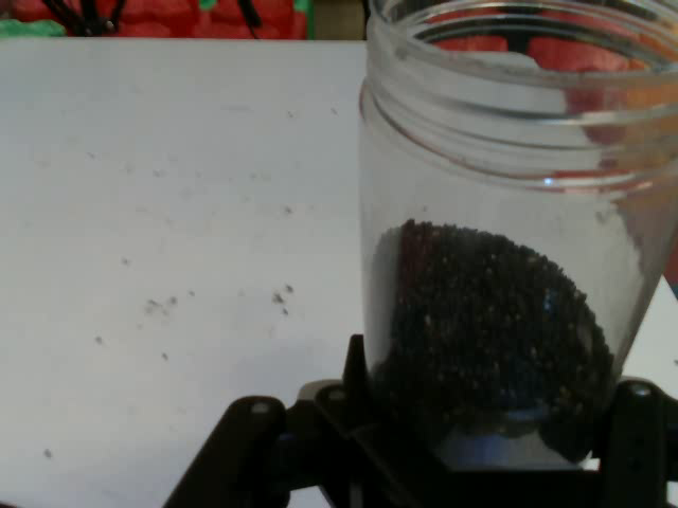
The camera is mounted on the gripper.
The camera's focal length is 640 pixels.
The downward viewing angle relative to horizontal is 39°.
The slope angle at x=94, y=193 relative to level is 0°.
